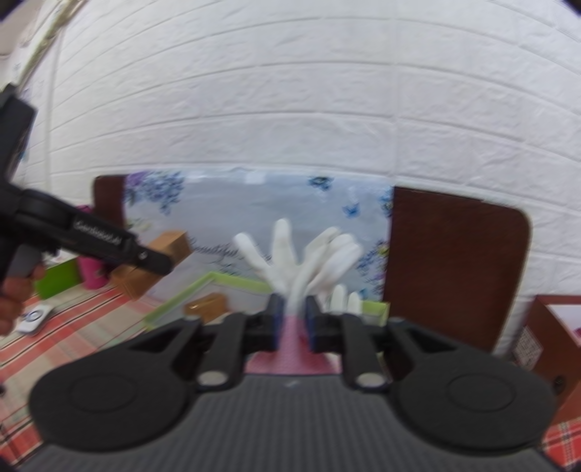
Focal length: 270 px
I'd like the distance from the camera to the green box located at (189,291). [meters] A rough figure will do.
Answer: 0.37
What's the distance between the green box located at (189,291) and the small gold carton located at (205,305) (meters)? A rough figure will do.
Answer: 0.03
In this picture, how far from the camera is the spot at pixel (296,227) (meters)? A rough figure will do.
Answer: 0.37
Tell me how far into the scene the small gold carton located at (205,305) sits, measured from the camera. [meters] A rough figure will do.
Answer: 0.39
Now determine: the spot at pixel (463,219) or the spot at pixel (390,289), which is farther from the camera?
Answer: spot at pixel (390,289)
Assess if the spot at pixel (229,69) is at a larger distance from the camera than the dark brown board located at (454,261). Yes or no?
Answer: Yes
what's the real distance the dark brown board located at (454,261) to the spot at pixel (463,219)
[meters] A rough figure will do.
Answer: 0.06
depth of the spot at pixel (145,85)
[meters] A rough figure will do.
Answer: 0.42
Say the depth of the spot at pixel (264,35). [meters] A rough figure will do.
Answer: 0.33
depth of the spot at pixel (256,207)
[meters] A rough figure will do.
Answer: 0.38
